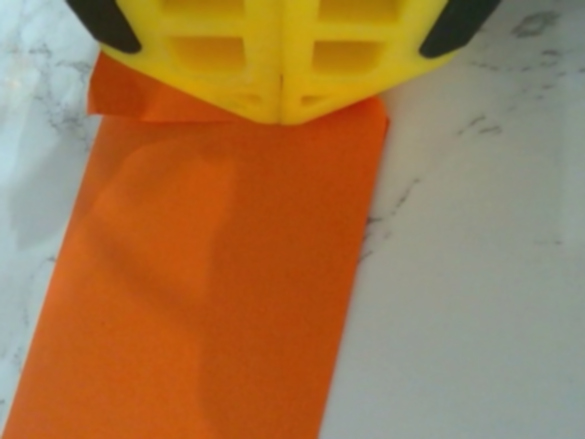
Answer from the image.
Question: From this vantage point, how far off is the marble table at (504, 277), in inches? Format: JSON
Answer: {"result_in": 2.4}

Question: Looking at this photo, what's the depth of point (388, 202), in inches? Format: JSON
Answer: {"result_in": 2.9}

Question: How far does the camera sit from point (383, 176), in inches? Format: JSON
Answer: {"result_in": 3.0}

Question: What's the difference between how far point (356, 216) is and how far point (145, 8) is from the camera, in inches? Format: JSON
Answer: {"result_in": 0.9}

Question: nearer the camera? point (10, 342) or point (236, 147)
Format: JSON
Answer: {"result": "point (236, 147)"}

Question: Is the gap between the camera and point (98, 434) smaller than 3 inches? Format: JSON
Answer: {"result": false}

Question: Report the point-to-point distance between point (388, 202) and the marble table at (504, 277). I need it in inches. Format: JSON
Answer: {"result_in": 0.9}

